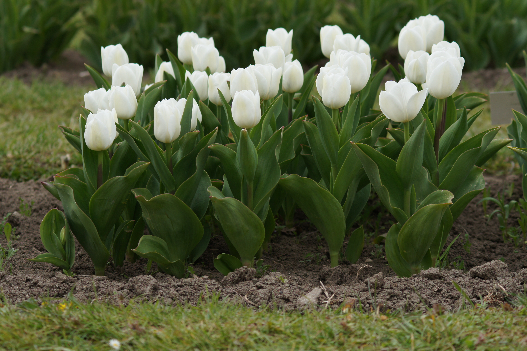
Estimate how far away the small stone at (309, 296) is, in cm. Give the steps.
Edge pixels: (297, 306), (321, 290)
True size ~ 4.9 cm
Size in the image = sqrt((321 - 297)**2 + (306 - 290)**2) = 29 px
Focal length ~ 2180 px
Depth = focal length * true size / size in the image = 2180 * 4.9 / 29 = 368.3 cm
